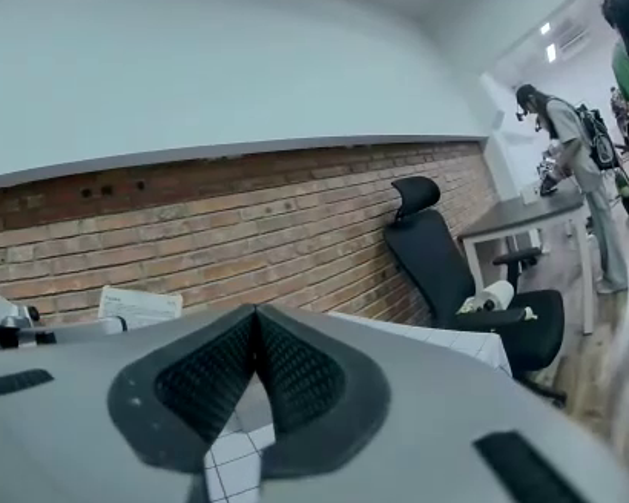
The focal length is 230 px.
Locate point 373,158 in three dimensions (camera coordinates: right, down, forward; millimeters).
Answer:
(342, -493, 1233)

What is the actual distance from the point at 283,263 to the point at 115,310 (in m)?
0.706

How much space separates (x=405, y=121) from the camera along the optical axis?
123.0 cm

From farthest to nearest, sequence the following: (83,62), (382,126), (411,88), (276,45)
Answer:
(411,88) → (382,126) → (276,45) → (83,62)

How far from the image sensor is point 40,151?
0.334 meters

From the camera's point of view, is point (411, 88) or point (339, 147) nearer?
point (339, 147)

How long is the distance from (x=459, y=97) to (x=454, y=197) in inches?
45.40

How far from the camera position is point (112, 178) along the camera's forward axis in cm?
57.0

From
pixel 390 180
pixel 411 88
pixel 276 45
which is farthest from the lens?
pixel 411 88

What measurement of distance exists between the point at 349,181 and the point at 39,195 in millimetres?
1298

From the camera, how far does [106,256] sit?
0.560 meters

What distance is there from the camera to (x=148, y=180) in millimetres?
638

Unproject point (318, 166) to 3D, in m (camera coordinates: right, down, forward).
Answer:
(0.028, -0.384, 1.025)

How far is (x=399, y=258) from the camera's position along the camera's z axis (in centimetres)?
103.5

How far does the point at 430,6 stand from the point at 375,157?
8.295ft

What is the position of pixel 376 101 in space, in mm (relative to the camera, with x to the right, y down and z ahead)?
(379, -785, 1119)

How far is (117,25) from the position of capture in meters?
0.423

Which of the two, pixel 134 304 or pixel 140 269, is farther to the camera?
pixel 140 269

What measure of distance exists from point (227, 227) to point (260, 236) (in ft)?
0.413

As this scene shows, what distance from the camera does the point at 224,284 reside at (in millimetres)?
765

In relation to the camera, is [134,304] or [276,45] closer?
[134,304]

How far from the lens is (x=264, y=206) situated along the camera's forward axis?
0.869 meters

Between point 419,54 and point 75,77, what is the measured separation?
2549 millimetres
